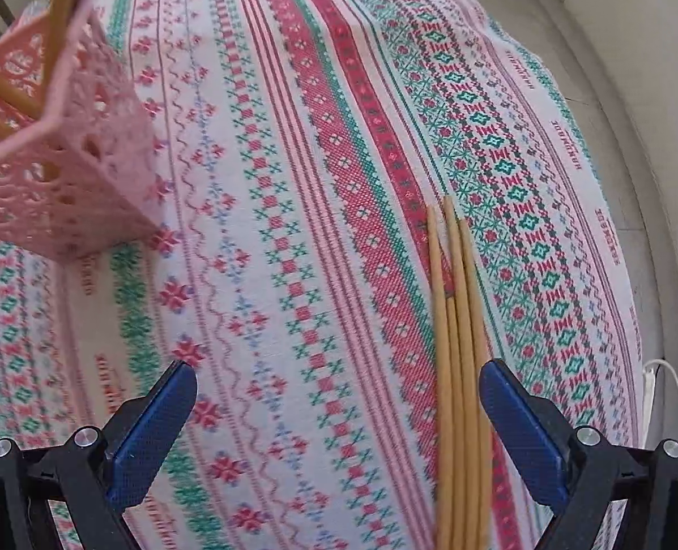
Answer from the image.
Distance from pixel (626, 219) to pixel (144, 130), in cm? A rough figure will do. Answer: About 75 cm.
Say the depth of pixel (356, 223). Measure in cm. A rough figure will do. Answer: The camera is 16 cm from pixel (356, 223).
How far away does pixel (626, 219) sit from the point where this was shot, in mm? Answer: 502 mm.
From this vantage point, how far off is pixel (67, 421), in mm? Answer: I'd say 127 mm.
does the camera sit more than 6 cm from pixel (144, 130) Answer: Yes.
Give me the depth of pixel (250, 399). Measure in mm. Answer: Close to 143 mm.
